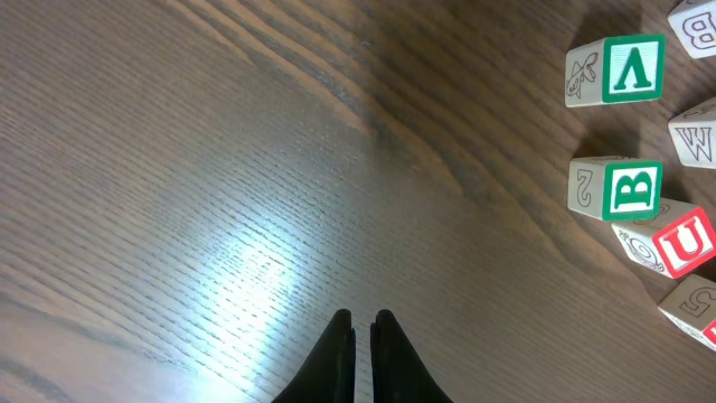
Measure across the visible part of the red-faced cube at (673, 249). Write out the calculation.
True size ≈ 3.4 cm
Endpoints: (657, 216), (685, 273)
Size in pixels = √((685 − 657)² + (273 − 216)²) = 64 px
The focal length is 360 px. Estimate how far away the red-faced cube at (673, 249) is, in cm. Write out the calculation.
Distance from the camera = focal length × true size ÷ size in pixels = 360 × 3.4 ÷ 64 = 19.1 cm
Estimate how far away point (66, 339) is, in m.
0.220
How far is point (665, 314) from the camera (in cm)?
22.8
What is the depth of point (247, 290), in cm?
21.8
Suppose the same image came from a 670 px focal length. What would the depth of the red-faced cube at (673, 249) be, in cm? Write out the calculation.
Distance from the camera = focal length × true size ÷ size in pixels = 670 × 3.4 ÷ 64 = 35.6 cm
